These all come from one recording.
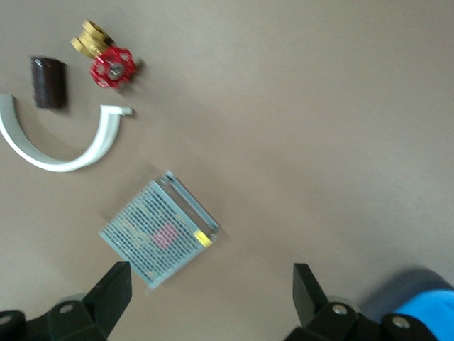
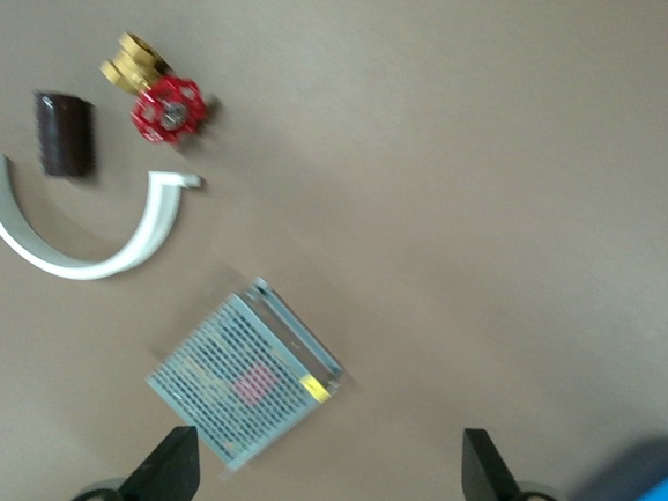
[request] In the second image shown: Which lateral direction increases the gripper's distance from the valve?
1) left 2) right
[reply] 2
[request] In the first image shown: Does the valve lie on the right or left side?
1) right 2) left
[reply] 2
